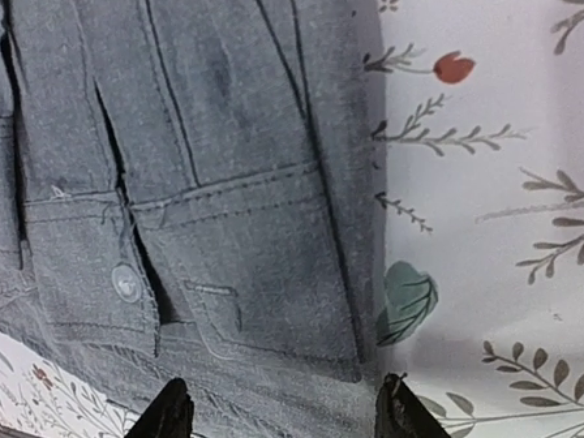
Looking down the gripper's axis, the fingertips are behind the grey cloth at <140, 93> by 36 mm.
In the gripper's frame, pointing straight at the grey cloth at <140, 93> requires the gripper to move up.
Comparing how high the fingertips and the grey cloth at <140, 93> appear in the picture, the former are lower.
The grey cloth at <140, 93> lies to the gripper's left.
